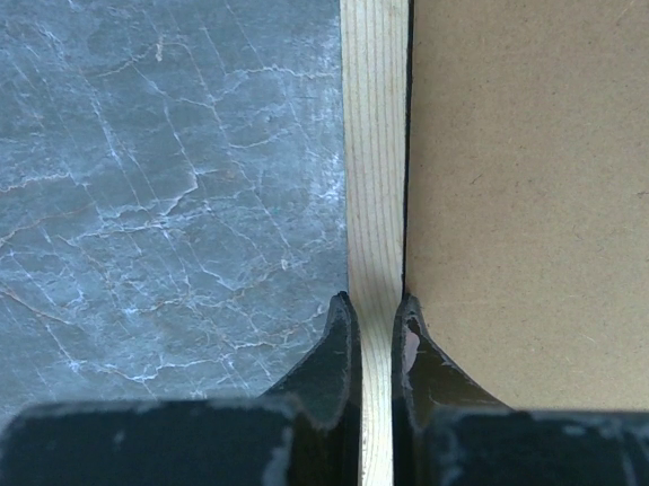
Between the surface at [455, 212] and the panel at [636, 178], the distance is 52 mm.
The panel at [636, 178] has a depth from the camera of 127 mm.
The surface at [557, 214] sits 136 mm from the camera.
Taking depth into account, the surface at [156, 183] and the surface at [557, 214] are 122 mm apart.
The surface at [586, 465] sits 30 mm from the camera.
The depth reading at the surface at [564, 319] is 150 mm.
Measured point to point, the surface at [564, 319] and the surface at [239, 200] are 111 mm apart.
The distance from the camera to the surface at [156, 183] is 160 mm.
